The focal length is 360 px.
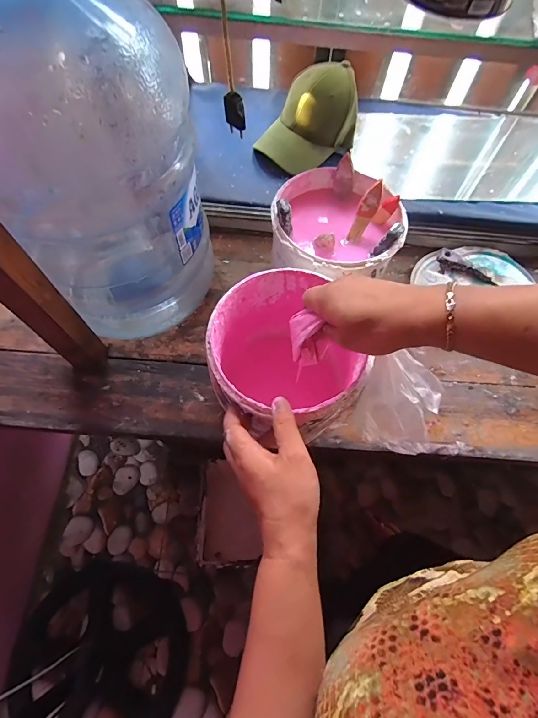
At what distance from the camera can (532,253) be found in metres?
0.635

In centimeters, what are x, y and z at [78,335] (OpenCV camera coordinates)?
(-25.2, -3.1, 47.1)

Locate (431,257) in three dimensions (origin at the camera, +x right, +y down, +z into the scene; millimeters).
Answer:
(284, -177, 622)

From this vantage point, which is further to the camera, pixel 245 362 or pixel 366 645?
pixel 245 362

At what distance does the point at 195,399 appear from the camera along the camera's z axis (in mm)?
539

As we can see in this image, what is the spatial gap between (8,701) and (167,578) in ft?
1.367

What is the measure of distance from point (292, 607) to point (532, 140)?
3.386ft

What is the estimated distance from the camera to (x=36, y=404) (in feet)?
1.710

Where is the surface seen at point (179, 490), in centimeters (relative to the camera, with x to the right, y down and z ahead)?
(-28.0, 41.0, 111.2)

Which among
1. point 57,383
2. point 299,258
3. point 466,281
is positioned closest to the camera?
point 299,258

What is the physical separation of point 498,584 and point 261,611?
164 mm

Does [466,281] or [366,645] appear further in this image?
[466,281]

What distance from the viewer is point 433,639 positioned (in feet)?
0.725

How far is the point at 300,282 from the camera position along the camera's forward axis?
434 mm

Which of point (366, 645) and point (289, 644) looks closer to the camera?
point (366, 645)

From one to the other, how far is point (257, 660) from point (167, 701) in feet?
2.968

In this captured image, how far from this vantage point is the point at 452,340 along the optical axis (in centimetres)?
27.1

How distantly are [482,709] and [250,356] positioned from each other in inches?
16.39

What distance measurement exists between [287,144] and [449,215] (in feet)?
1.074

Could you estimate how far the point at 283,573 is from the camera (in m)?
0.264

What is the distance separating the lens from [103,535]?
102.8 centimetres

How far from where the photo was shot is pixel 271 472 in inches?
11.34

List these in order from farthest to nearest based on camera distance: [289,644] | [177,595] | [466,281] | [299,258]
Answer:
[177,595]
[466,281]
[299,258]
[289,644]
